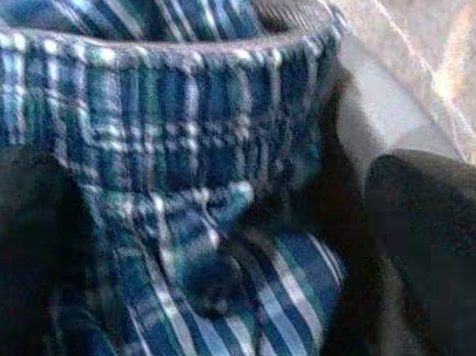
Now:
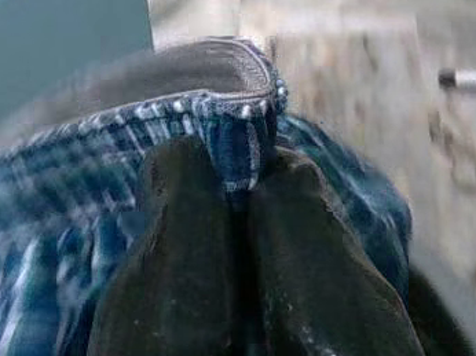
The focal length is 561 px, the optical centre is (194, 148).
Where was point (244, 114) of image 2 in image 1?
moved
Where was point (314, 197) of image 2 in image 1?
on the gripper
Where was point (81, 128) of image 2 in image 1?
moved
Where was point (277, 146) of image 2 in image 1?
on the gripper
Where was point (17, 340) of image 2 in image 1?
out of view
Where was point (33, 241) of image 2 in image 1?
out of view
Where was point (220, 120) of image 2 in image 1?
moved
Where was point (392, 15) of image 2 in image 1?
out of view
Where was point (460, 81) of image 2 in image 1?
out of view
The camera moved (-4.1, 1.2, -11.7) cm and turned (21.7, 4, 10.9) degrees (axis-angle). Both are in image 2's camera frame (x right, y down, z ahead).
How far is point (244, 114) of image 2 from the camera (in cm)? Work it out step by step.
In image 1: it moved, so can't triangulate
Depth by eye ≈ 7.5 cm
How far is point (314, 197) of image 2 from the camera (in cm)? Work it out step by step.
In image 1: it moves with the camera, so can't triangulate
Depth by eye ≈ 7.7 cm
